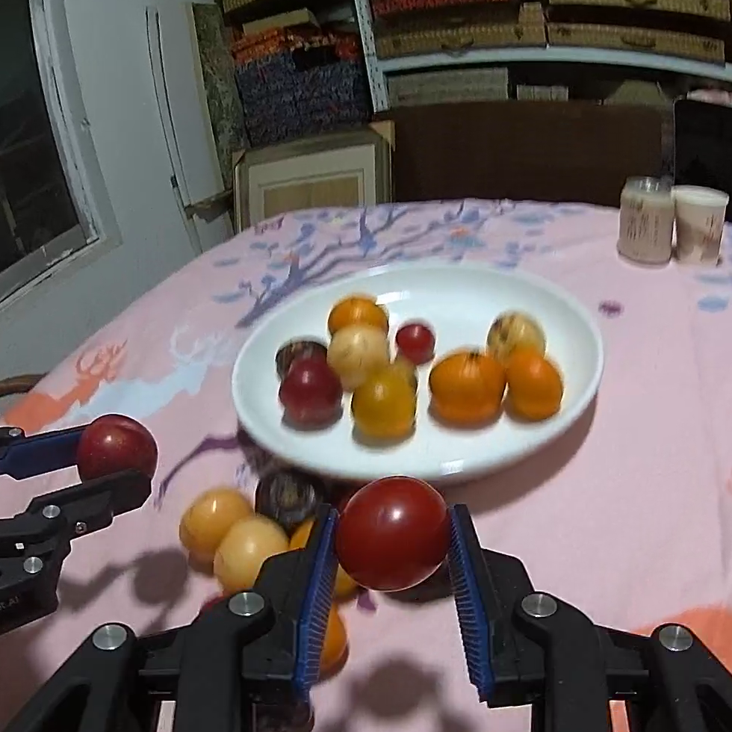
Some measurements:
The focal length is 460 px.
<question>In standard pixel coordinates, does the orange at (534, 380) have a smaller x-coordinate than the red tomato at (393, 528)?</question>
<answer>no</answer>
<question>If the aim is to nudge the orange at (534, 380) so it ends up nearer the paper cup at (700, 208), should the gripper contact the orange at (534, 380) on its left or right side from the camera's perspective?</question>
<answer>left</answer>
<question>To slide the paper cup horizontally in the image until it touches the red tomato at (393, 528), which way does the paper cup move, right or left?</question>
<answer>left</answer>
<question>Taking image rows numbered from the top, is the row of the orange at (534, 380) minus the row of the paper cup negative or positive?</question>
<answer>positive</answer>
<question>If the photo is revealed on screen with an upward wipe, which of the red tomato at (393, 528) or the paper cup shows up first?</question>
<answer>the red tomato</answer>
